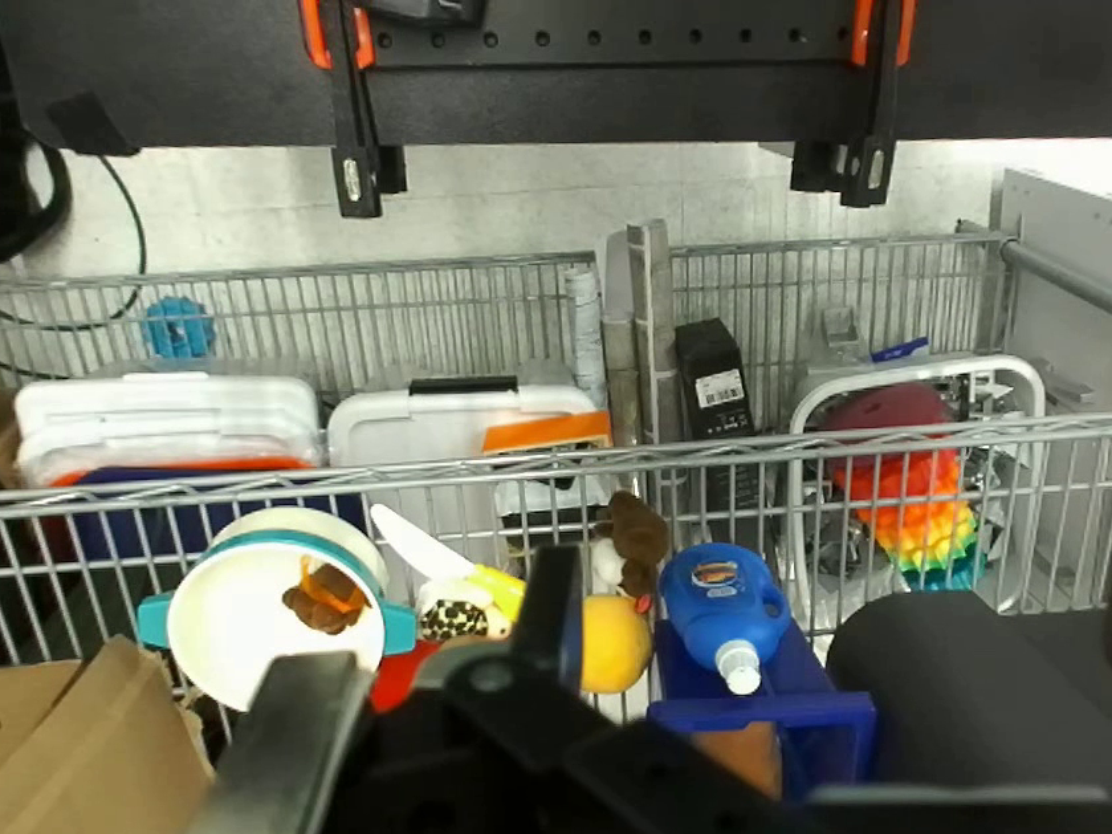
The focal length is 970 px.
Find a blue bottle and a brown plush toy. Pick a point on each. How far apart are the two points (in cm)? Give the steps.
Blue bottle: at (726, 607), depth ≈ 59.6 cm
Brown plush toy: at (632, 545), depth ≈ 62.2 cm
Offset in the image plane ≈ 6.9 cm
Depth offset = 62.2 − 59.6 = 2.6 cm
Total distance = √(offset in the image plane² + depth offset²) = √(6.9² + 2.6²) = 7.4 cm
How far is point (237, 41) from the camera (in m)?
0.471
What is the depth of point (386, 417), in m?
1.017
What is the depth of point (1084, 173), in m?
1.133
